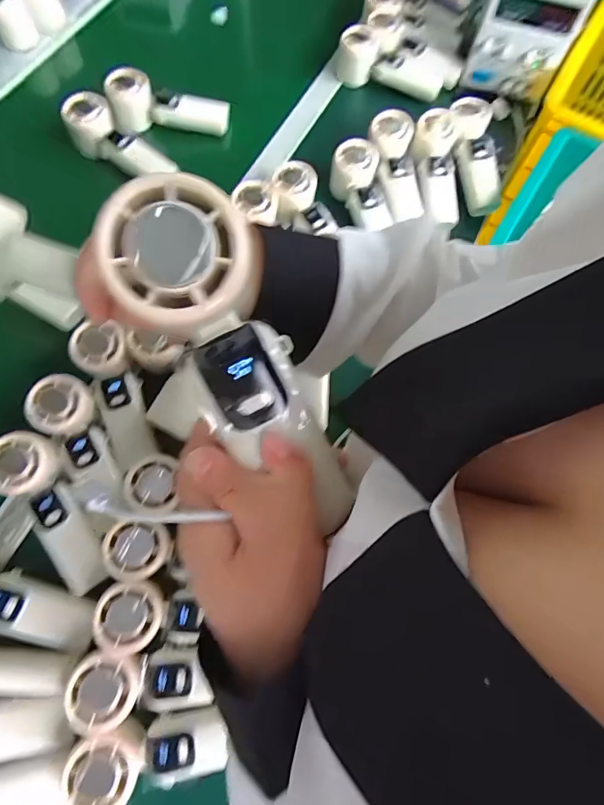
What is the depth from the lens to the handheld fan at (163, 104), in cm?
61.8
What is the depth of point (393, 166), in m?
0.559
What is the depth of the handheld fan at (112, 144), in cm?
59.4
